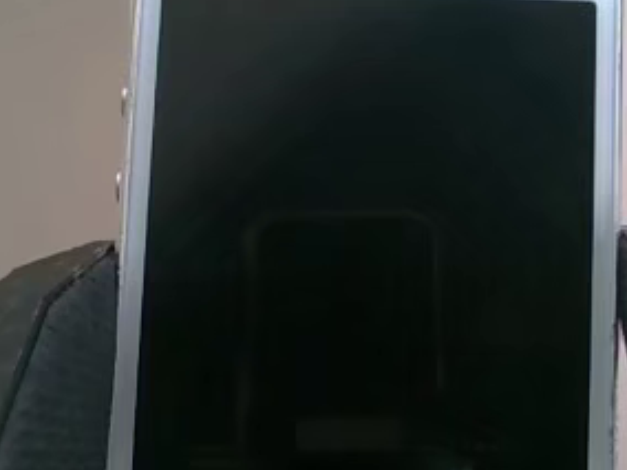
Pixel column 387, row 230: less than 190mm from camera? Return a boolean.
True
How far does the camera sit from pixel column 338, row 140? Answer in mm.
101mm
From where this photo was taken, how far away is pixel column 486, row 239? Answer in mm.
100mm
